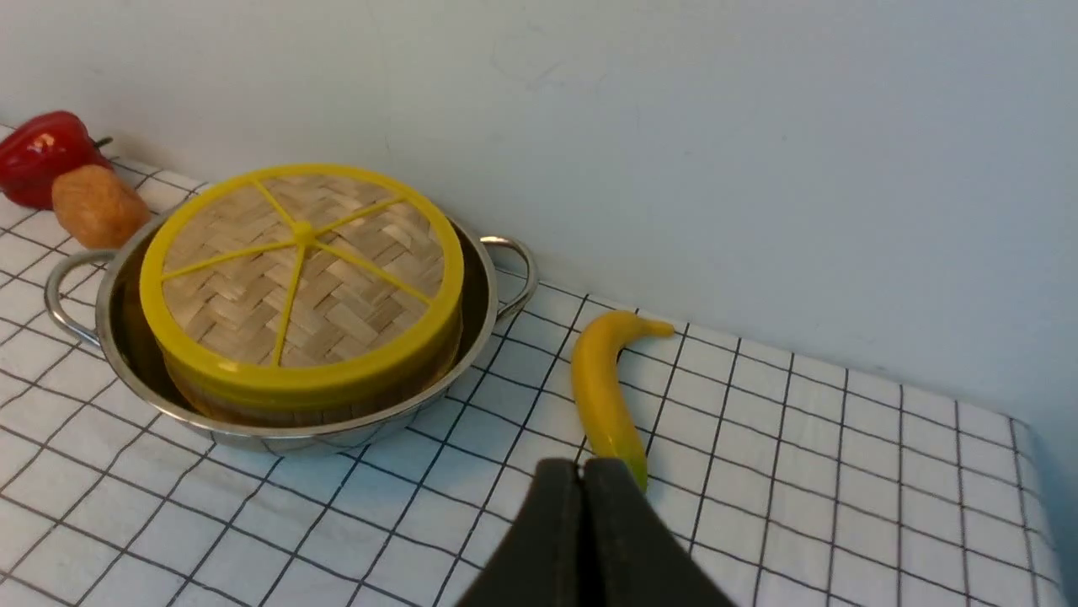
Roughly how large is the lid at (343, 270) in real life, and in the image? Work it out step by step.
Actual size: about 21.9 cm
Edge pixels: (142, 300), (461, 254)
Size in the image = sqrt((461 - 142)^2 + (300 - 254)^2) = 322 px
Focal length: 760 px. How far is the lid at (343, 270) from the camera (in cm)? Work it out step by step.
Distance = focal length * actual size / size in the image = 760 * 21.9 / 322 = 51.7 cm
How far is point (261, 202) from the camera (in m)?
0.575
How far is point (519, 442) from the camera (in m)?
0.575
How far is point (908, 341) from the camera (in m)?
0.644
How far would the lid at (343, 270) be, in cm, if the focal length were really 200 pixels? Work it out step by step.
Distance = focal length * actual size / size in the image = 200 * 21.9 / 322 = 13.6 cm
